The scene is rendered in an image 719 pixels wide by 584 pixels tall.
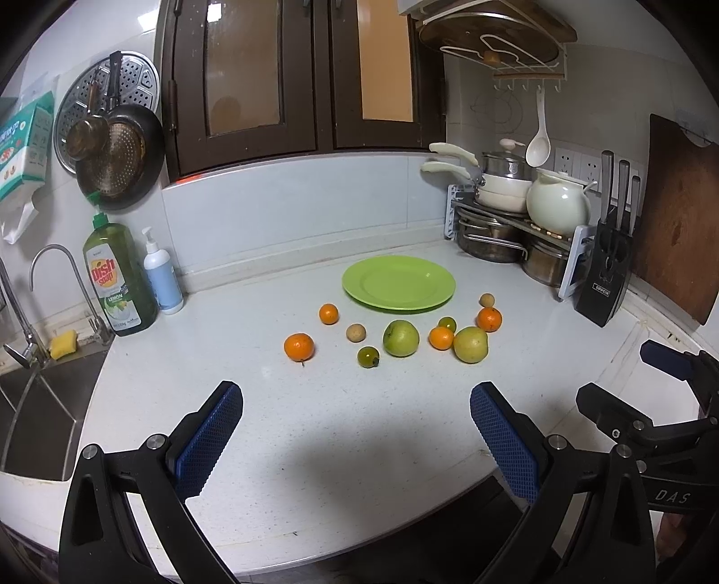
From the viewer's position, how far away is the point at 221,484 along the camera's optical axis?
21.7cm

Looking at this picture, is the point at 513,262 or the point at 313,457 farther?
the point at 513,262

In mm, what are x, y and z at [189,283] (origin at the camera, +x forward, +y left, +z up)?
(558, 386, 50)

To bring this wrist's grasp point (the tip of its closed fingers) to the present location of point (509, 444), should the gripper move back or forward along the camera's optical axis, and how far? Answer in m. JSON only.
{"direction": "back", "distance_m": 0.059}

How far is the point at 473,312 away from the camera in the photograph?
0.466 meters

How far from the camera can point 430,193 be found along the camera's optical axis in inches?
28.21

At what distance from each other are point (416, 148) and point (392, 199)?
19.4cm

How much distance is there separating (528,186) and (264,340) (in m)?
0.688

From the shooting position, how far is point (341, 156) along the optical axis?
57.6 cm

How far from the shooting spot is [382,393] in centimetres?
33.0

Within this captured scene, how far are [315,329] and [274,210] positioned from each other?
31.0 centimetres

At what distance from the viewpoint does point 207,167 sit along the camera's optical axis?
0.517 meters

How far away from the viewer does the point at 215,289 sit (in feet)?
1.888

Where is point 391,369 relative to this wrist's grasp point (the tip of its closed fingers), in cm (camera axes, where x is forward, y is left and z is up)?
(23.2, -4.8, -5.2)

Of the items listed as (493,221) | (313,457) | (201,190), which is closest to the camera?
(313,457)

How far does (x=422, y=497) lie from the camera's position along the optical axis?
8.32 inches

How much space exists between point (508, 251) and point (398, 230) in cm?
30.3

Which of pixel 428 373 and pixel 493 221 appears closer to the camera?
pixel 428 373

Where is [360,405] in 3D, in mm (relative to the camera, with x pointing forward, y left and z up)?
(314, -5, -119)

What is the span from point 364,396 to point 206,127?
2.121ft

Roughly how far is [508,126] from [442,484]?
826 mm

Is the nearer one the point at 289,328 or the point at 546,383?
the point at 546,383

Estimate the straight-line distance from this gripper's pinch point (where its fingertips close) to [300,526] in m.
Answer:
0.184

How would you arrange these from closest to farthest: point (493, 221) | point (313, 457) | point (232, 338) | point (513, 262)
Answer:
1. point (313, 457)
2. point (232, 338)
3. point (493, 221)
4. point (513, 262)

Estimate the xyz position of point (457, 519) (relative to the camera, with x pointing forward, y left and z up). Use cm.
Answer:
(19.1, -9.7, -20.5)

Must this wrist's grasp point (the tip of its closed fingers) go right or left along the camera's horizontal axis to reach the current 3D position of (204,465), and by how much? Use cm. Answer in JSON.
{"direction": "left", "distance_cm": 5.0}

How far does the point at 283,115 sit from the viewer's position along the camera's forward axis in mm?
532
